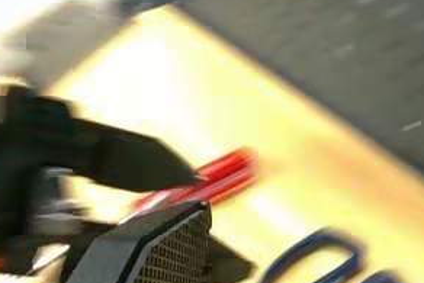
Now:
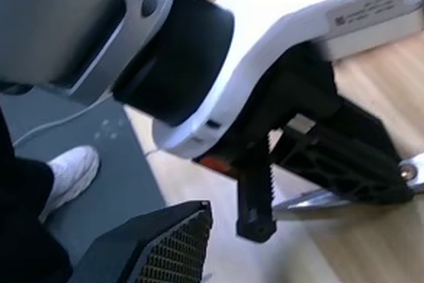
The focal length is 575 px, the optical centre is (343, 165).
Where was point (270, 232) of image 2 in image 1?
out of view
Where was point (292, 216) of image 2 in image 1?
out of view
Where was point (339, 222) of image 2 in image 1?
out of view
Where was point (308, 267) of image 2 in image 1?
out of view
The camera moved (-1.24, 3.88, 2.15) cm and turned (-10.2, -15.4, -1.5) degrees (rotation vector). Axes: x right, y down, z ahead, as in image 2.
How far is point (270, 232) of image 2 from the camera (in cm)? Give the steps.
In image 1: out of view, so can't triangulate
Estimated depth ≈ 21.5 cm
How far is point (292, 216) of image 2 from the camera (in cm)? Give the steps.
In image 1: out of view, so can't triangulate
Estimated depth ≈ 27.5 cm
